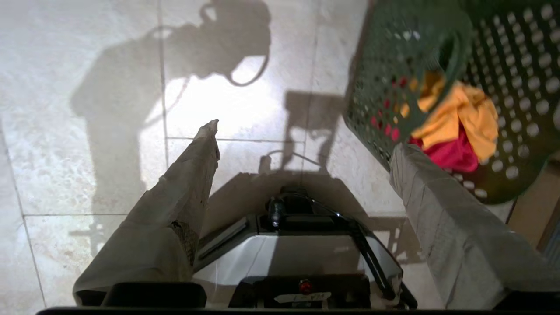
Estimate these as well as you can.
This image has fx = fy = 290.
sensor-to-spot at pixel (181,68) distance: 66 centimetres
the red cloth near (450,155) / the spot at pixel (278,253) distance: 39 centimetres
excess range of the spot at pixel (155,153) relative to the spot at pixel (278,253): 16 centimetres
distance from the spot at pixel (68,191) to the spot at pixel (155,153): 23 centimetres
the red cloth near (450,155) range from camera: 57 centimetres
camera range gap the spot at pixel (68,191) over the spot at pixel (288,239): 16 centimetres
